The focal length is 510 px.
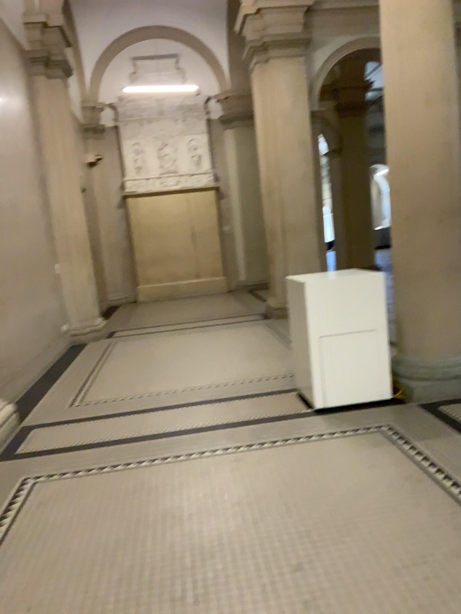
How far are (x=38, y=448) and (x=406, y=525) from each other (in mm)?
2570

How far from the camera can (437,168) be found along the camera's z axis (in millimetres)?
3756

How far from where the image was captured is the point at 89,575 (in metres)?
2.20

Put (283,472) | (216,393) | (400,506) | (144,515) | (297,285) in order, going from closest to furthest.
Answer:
(400,506) < (144,515) < (283,472) < (297,285) < (216,393)

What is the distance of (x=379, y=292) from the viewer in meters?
3.83

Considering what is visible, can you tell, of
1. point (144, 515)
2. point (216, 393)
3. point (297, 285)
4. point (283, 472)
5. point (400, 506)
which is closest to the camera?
point (400, 506)

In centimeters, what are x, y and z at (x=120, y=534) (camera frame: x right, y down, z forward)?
(-54, 112, 250)

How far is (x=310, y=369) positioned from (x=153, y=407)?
1380 millimetres

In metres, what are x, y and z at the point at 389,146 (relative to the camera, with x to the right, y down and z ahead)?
(1.19, -1.20, 3.86)

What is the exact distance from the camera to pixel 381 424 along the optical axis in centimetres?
349

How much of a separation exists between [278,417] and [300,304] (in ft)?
2.84

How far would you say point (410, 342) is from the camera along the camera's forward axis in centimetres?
401

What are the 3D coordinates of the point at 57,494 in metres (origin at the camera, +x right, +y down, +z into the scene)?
(-1.02, 1.11, 2.99)

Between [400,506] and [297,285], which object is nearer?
[400,506]

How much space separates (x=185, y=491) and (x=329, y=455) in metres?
0.90

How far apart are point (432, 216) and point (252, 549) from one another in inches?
107

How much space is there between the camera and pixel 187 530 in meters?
2.47

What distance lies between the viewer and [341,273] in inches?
151

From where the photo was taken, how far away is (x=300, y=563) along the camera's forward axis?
2.14 meters

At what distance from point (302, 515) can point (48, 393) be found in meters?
3.24

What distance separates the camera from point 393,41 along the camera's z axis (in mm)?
3725

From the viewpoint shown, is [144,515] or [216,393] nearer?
[144,515]

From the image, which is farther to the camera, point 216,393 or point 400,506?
point 216,393
